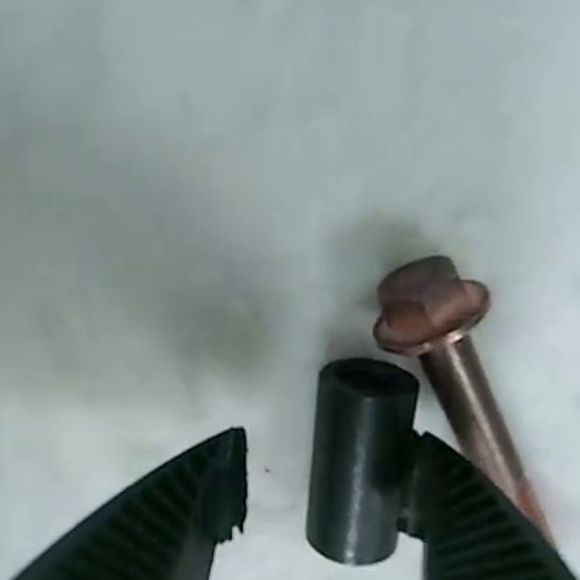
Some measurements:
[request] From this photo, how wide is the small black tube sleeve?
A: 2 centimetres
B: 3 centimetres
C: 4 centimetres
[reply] A
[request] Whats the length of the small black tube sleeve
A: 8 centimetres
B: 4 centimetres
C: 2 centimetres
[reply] B
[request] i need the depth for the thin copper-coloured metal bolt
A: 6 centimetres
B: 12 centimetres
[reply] B
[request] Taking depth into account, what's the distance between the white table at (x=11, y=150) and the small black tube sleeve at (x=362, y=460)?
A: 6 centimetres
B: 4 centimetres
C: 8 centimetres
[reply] C
